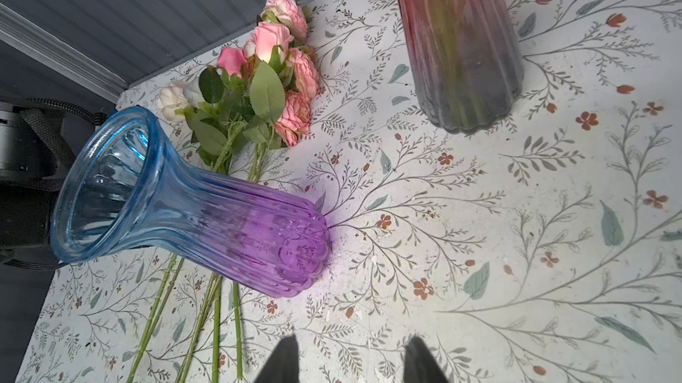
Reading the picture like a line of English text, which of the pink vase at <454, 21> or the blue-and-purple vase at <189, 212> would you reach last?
The pink vase

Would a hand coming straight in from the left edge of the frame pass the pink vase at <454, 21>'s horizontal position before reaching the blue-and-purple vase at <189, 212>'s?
No

